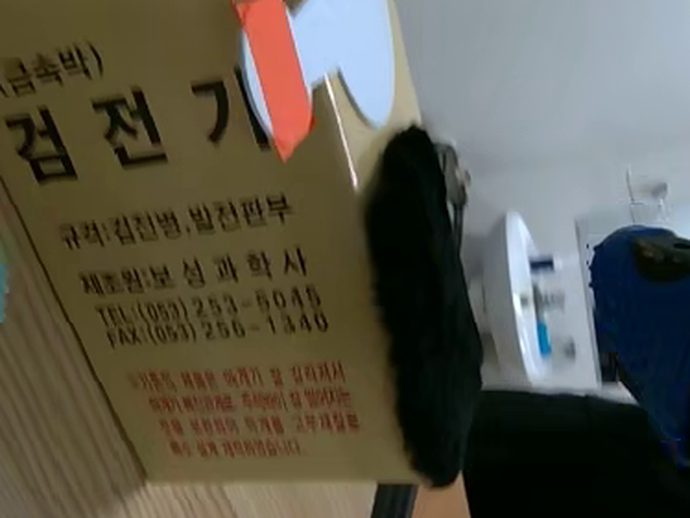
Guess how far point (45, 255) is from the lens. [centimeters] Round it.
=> 22 centimeters
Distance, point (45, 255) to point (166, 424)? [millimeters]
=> 69 millimeters
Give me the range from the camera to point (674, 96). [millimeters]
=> 2107 millimeters
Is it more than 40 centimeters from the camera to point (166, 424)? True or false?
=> False
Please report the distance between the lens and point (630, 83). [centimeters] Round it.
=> 204 centimeters
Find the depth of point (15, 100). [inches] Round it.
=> 8 inches
